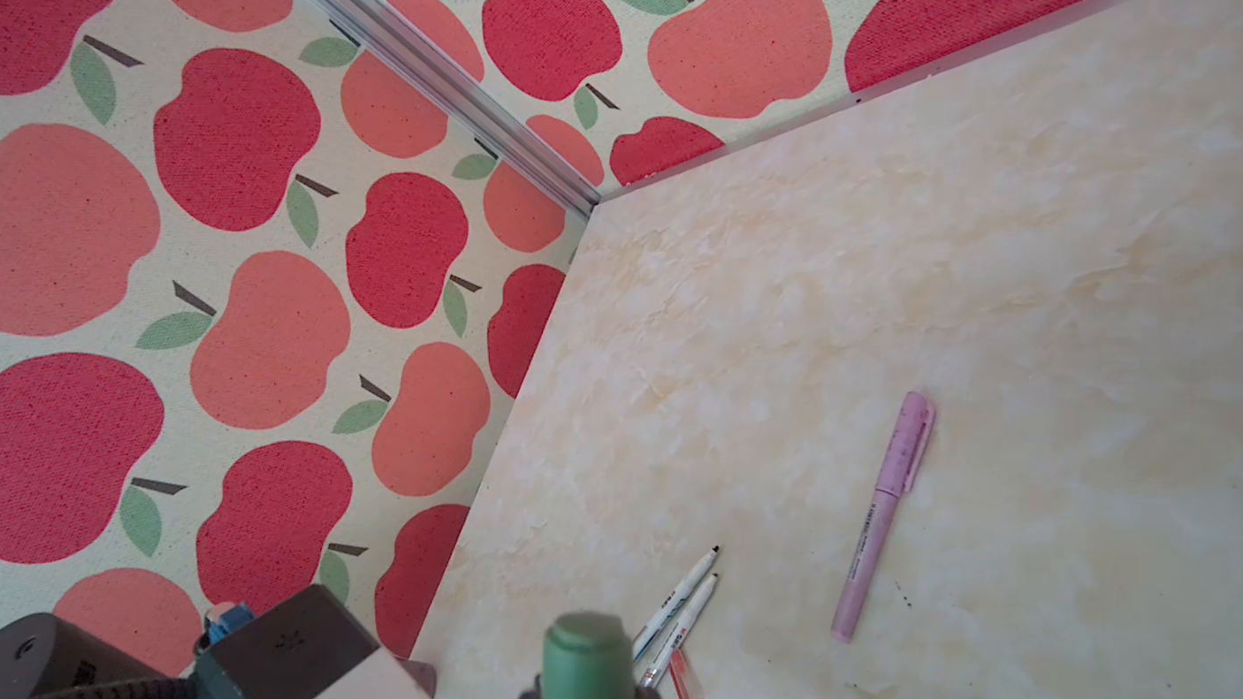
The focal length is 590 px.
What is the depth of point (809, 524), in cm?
37.1
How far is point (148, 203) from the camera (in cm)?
58.6
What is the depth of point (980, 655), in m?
0.276
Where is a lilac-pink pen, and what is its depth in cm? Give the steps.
Pixel: (915, 420)
Edge pixels: (842, 640), (924, 395)
Size in pixels = √((924 - 842)² + (640 - 395)²) = 258 px
Real size ≈ 13.6 cm
Distance from the camera = focal length · real size / size in pixels = 590 · 13.6 / 258 = 31.1 cm
